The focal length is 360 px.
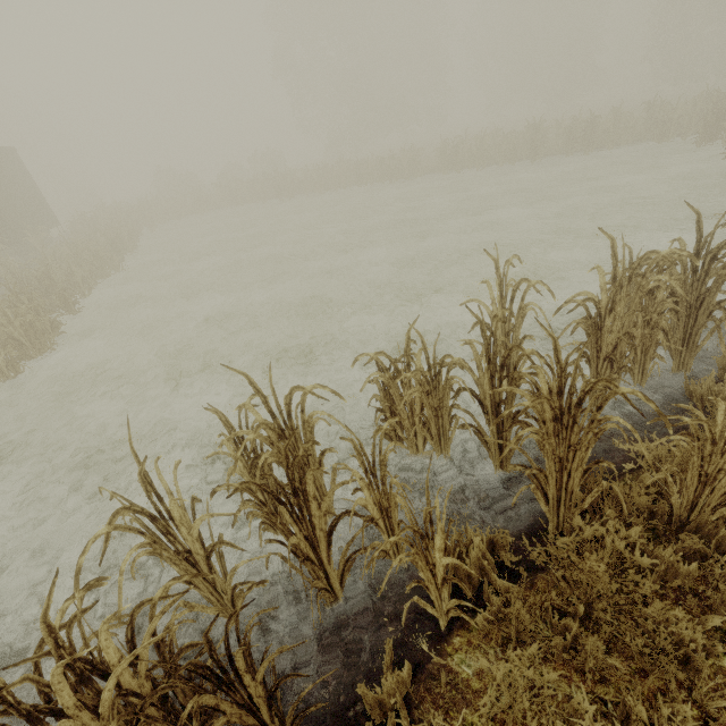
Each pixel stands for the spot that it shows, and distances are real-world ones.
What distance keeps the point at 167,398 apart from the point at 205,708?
5902 millimetres

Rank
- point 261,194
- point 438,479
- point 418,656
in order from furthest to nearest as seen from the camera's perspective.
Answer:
point 261,194
point 438,479
point 418,656

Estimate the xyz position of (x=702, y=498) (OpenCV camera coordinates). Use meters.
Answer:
(2.58, 1.03, 2.76)

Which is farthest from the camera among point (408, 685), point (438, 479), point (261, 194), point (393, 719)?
point (261, 194)

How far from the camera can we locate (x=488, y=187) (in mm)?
17531

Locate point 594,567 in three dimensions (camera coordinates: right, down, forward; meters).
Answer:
(1.42, 1.26, 2.23)

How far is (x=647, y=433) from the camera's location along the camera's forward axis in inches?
153

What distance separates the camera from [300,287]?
11.1 metres

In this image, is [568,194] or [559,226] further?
[568,194]

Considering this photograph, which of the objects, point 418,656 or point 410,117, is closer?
point 418,656

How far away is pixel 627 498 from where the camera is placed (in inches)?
111

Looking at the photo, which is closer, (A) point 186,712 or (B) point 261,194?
(A) point 186,712

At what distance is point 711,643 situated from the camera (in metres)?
2.21

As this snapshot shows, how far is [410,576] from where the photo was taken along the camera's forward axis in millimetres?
3148

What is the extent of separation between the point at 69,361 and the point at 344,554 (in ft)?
32.9

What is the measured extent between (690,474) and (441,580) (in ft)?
6.55

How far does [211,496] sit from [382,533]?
1395 mm

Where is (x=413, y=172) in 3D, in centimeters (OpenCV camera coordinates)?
(315, -1187, 2267)

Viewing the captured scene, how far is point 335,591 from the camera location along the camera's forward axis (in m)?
3.01

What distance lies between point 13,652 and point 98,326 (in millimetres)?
10165

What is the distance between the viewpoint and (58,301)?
11.2m
